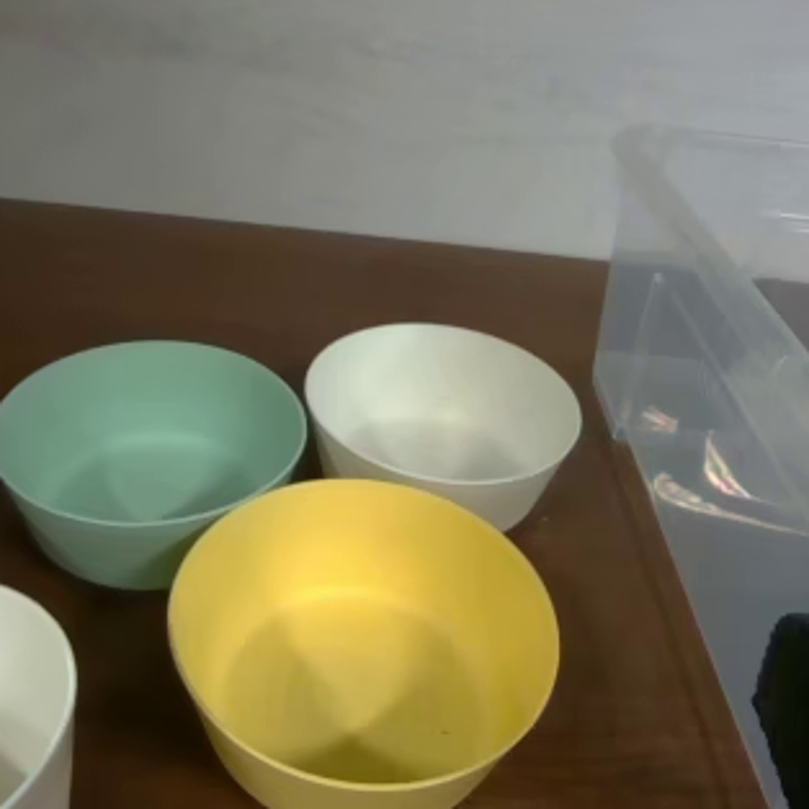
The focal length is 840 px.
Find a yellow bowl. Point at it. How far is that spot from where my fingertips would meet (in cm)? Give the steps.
Where the fingertips would meet: at (363, 664), depth ≈ 9.5 cm
Yellow bowl: at (359, 606), depth ≈ 30.7 cm
Ahead = object depth − fingertip depth = 30.7 − 9.5 = 21.2 cm
Right of the fingertips ≈ -0.4 cm
Down from the fingertips ≈ 5.4 cm
Straight-line distance = √(ahead² + right² + down²) = √(21.2² + (-0.4)² + 5.4²) = 21.9 cm
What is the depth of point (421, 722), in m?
0.269
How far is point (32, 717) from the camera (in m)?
0.202
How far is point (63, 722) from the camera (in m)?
0.170
